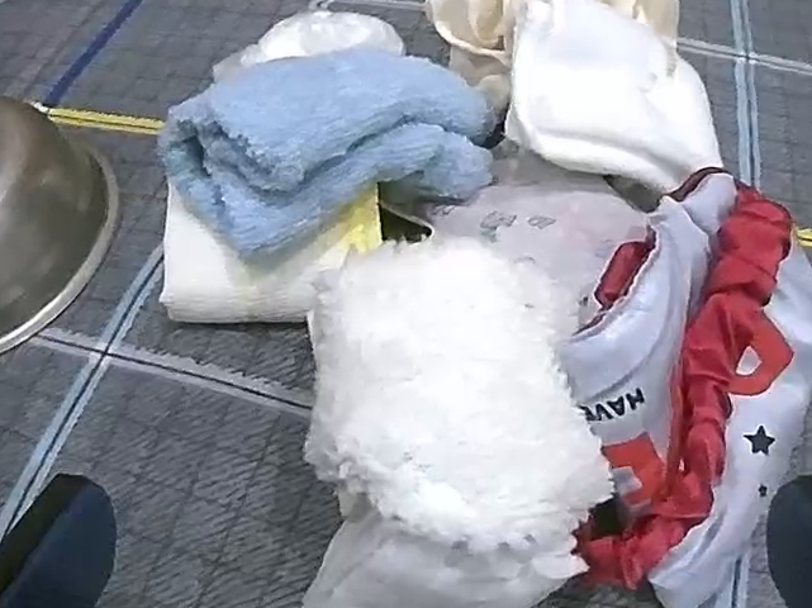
Could you tell me how long the blue fuzzy towel is in the real world?
A) 10.7 centimetres
B) 5.2 centimetres
A)
Which sits closer to the camera, the blue fuzzy towel or the white cloth at pixel (456, 450), in this frame?
A) the blue fuzzy towel
B) the white cloth
B)
What is the distance between the white cloth at pixel (456, 450) and the blue fuzzy towel at pixel (266, 153), measured point to point?
A) 21.6 centimetres
B) 7.2 centimetres
C) 10.4 centimetres
D) 15.0 centimetres
C)
